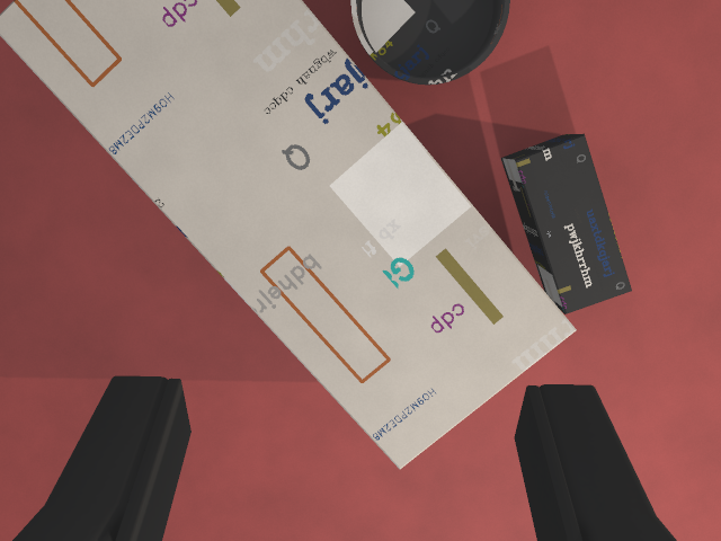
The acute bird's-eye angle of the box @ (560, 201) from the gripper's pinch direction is 68 deg.
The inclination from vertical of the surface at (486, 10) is 89 deg.
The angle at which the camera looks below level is 79 deg.
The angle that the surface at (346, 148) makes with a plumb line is 90 deg.
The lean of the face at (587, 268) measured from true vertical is 90 deg.
